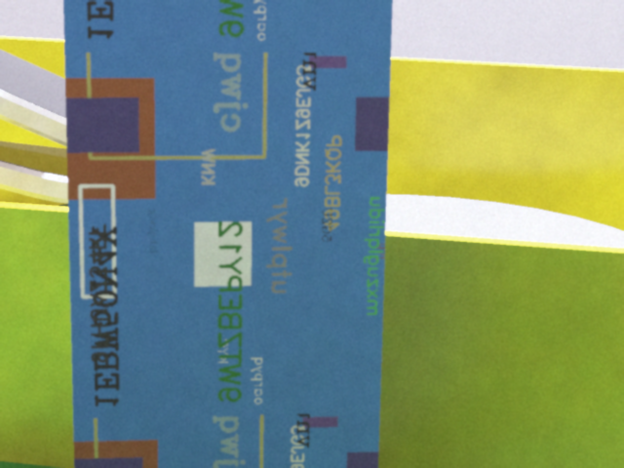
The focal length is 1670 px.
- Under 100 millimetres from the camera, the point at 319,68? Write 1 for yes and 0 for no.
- 0
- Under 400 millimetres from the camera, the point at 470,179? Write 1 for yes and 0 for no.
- 0
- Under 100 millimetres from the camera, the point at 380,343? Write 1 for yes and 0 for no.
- 0
